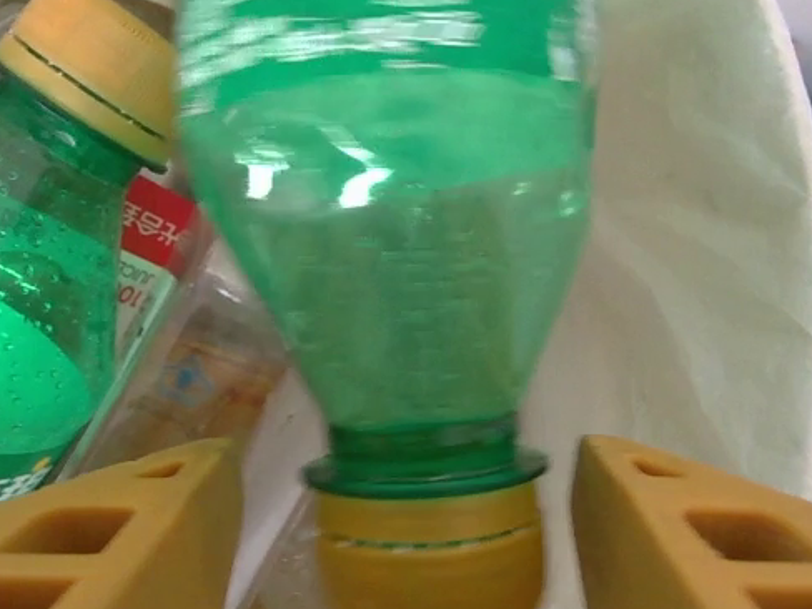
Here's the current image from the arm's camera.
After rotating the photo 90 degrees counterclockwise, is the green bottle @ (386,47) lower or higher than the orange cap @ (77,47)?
higher

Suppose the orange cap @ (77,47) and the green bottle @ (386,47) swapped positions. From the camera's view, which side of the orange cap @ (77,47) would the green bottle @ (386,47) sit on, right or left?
left

